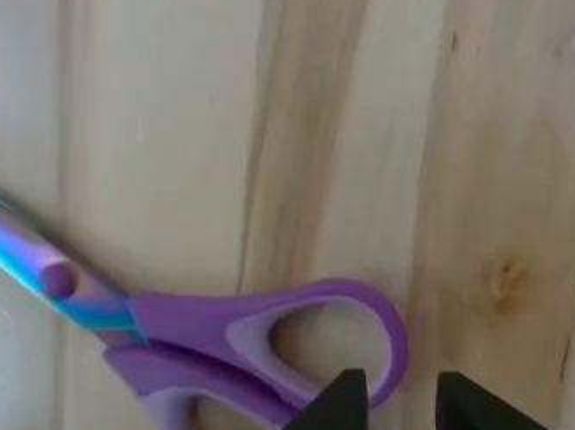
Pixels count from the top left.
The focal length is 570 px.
Q1. how far left or right do the fingers have to go to be in line with the scissors
Report lengths in cm. Answer in a sentence.
A1. The left/right displacement of the scissors relative to the tool tip is 5.0 cm to the left.

Q2. How far is the scissors in front of your fingers, counting only the direction they point (cm)? Answer in a sentence.
A2. Along the tool axis, the scissors sit beyond the tool tip by 3.1 cm.

